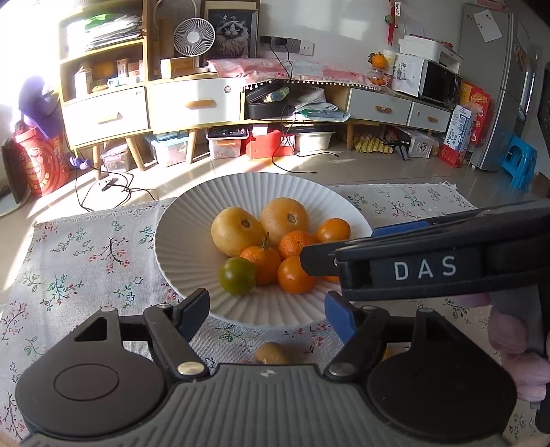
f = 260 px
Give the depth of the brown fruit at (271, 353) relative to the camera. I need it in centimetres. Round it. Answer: Around 16 centimetres.
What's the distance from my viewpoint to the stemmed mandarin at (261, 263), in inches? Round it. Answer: Around 8 inches.
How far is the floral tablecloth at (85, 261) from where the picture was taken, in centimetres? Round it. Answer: Around 22 centimetres.
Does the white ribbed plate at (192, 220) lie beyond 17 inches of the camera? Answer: No.
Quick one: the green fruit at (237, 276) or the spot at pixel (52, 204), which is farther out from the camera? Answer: The spot at pixel (52, 204).
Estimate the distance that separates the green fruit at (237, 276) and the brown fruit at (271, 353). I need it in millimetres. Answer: Around 61 millimetres.
